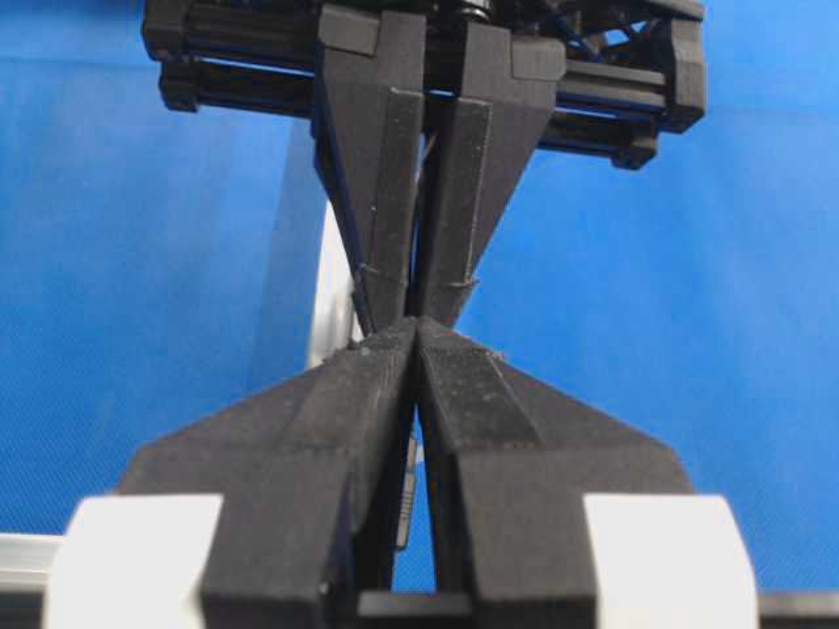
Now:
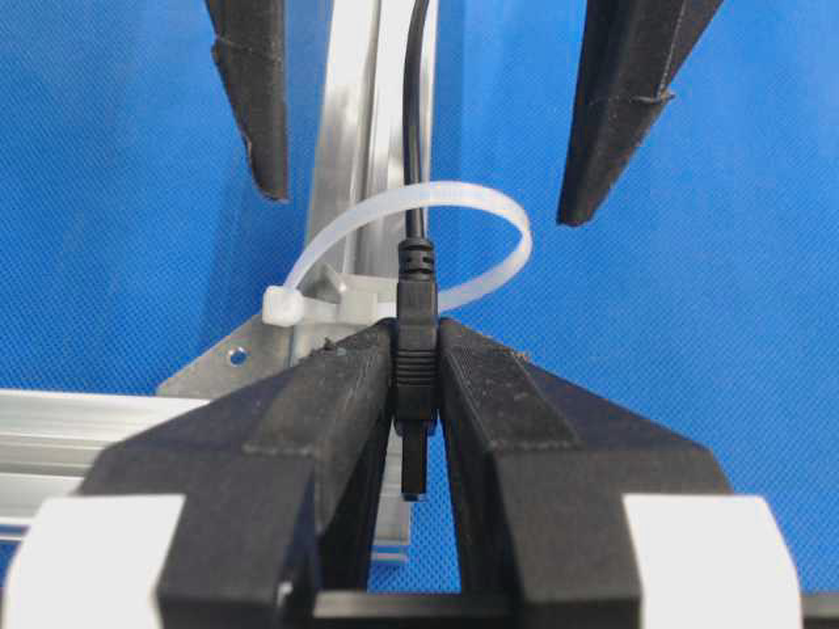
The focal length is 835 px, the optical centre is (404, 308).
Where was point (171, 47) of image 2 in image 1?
[189, 256]
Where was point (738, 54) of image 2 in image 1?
[654, 257]
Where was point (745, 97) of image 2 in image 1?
[661, 291]
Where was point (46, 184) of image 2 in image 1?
[83, 368]
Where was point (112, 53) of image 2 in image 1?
[140, 261]
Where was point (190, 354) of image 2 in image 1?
hidden
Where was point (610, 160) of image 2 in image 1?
moved
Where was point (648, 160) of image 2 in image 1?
[583, 343]
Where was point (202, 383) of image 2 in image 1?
hidden
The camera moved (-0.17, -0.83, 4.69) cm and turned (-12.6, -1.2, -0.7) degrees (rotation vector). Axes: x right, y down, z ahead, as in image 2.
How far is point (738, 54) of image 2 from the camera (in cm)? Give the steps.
Match in image 1: (654, 257)
Lens distortion: small
Without the rotation = (654, 257) rotated by (12.6, 1.2, 0.7) degrees = (685, 69)
Shift in x = 685 − 738 = -53 px
Pixels from centre = 685 − 404 = 281 px
Depth = (focal length × move right − pixels from centre × move ahead) ÷ shift = (835 × (-0.17) − 281 × 4.69) ÷ (-53) = (-141.95 − 1317.89) ÷ (-53) = -1459.84 ÷ (-53) = 27.5 cm
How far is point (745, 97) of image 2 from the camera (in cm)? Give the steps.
Match in image 1: (661, 291)
Lens distortion: small
Without the rotation = (661, 291) rotated by (12.6, 1.2, 0.7) degrees = (689, 106)
Shift in x = 689 − 745 = -56 px
Pixels from centre = 689 − 404 = 285 px
Depth = (focal length × move right − pixels from centre × move ahead) ÷ shift = (835 × (-0.17) − 285 × 4.69) ÷ (-56) = (-141.95 − 1336.65) ÷ (-56) = -1478.6 ÷ (-56) = 26.4 cm
